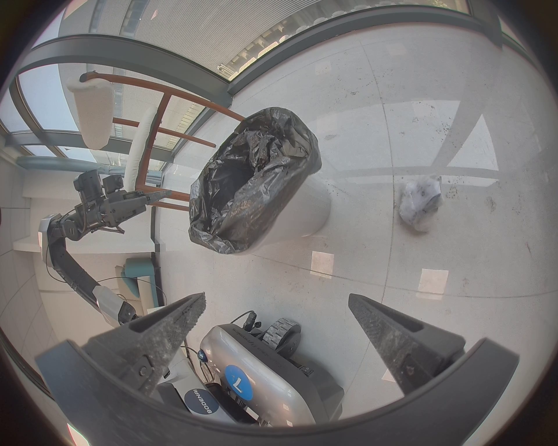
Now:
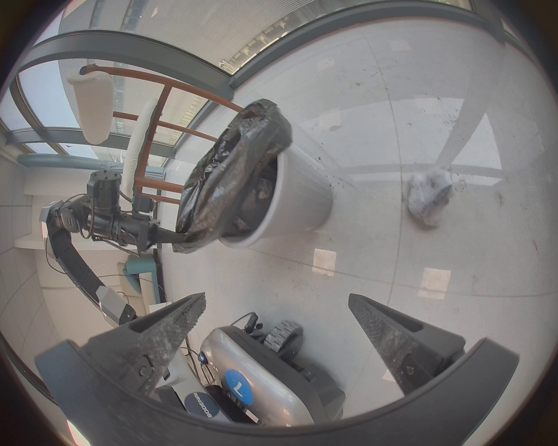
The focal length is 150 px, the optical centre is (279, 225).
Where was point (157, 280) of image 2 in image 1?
[156, 284]
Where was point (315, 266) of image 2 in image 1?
[311, 270]
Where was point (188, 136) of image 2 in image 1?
[187, 141]
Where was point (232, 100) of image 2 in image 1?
[230, 107]
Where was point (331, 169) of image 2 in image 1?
[326, 177]
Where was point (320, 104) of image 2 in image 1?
[316, 113]
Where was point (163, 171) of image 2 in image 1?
[161, 175]
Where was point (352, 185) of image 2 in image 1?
[346, 192]
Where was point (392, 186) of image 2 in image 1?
[385, 193]
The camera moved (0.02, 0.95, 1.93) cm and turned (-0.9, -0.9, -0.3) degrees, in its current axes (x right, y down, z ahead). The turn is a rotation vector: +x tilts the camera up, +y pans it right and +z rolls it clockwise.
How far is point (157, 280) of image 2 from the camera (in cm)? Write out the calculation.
In image 1: (156, 284)
Lens distortion: too large to triangulate
Depth ≈ 215.3 cm
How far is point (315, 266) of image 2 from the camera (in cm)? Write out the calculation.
In image 1: (311, 270)
Lens distortion: small
Corrected for the turn = (311, 270) rotated by (0.9, 0.9, 0.3) degrees = (313, 268)
Shift in x = 313 - 315 = -2 px, too small to triangulate
Depth ≈ 41.3 cm
